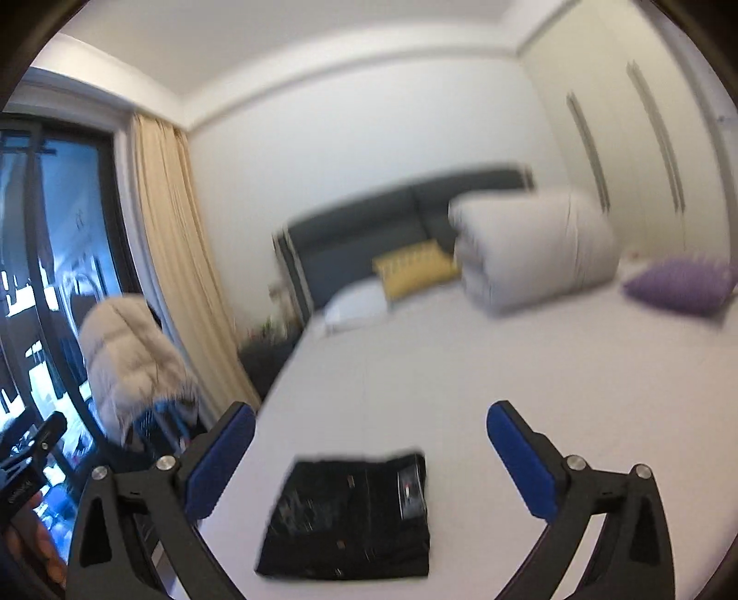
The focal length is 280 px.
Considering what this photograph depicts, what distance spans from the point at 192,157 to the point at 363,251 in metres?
1.695

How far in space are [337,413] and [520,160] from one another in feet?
8.055

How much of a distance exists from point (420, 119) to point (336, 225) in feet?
3.729

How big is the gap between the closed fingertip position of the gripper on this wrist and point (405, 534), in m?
0.269

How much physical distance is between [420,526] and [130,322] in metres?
1.260

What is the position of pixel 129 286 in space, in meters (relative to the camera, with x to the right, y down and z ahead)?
(-1.472, -0.200, 1.283)

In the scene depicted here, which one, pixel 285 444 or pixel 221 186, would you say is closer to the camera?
pixel 285 444

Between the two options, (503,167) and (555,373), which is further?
(503,167)

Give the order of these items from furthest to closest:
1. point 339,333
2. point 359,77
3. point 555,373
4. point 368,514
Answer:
point 359,77, point 339,333, point 555,373, point 368,514

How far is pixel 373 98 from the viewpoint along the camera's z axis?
1.770m

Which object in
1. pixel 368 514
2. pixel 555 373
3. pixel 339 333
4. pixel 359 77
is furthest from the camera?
pixel 359 77

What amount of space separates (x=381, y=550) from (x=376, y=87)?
2.633m

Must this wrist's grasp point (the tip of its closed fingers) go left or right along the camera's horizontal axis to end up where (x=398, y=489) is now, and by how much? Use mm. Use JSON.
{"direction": "right", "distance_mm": 43}

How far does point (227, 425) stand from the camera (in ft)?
0.293

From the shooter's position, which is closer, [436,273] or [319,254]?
[436,273]

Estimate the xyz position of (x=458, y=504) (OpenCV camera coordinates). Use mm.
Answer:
(128, 261, 322)

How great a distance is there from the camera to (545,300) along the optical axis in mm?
896

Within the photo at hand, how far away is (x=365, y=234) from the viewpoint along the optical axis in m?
1.929

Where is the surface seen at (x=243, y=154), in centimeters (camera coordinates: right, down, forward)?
(-97.5, -129.5, 180.7)

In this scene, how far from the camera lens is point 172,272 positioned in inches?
56.69

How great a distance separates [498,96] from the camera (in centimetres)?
173.9

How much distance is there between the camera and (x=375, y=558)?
24.7cm

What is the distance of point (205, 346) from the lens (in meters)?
1.592

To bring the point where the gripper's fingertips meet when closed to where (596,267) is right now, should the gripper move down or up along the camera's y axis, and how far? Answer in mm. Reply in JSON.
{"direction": "up", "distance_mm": 228}

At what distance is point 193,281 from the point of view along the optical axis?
160.8 centimetres

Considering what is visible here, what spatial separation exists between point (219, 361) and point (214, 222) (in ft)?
3.586

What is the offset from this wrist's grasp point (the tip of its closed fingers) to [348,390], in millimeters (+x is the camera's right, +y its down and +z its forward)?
(-57, 169, 666)
